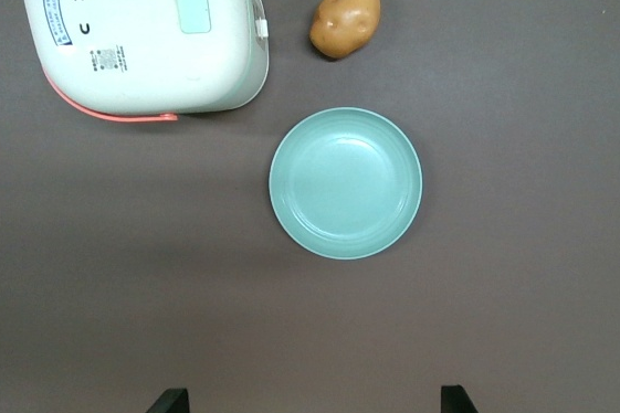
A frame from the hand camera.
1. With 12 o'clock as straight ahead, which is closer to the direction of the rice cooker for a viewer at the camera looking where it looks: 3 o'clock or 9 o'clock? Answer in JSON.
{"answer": "9 o'clock"}
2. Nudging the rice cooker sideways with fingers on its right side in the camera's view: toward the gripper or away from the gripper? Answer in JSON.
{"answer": "away from the gripper"}
